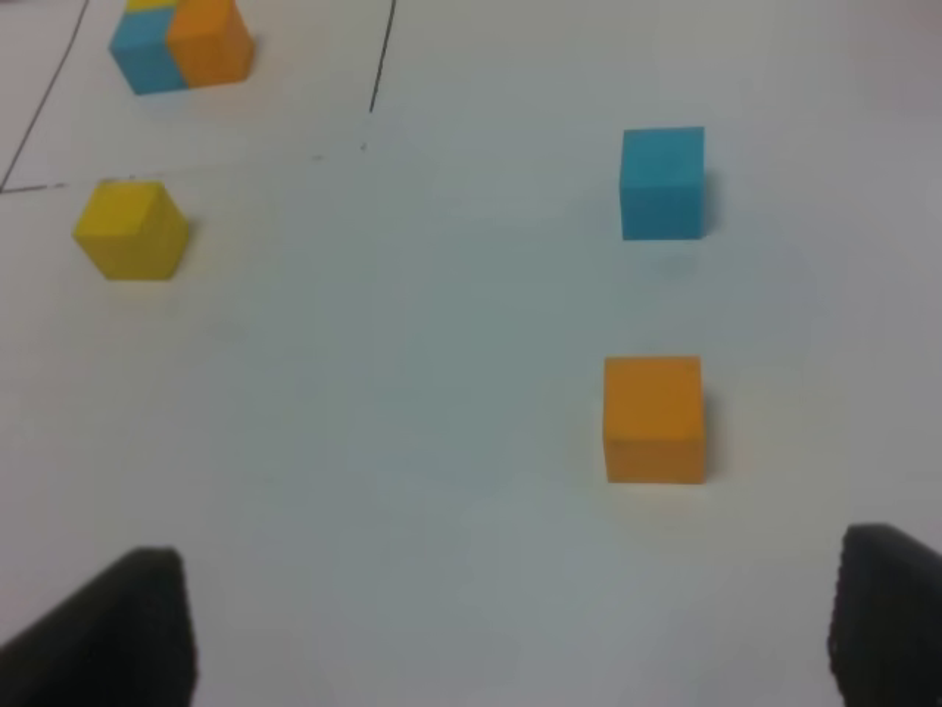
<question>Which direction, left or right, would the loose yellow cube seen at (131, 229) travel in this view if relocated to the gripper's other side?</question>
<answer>right</answer>
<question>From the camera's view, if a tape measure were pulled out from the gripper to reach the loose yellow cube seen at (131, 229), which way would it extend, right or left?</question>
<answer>left</answer>
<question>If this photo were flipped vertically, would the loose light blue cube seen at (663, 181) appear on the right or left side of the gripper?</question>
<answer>right</answer>
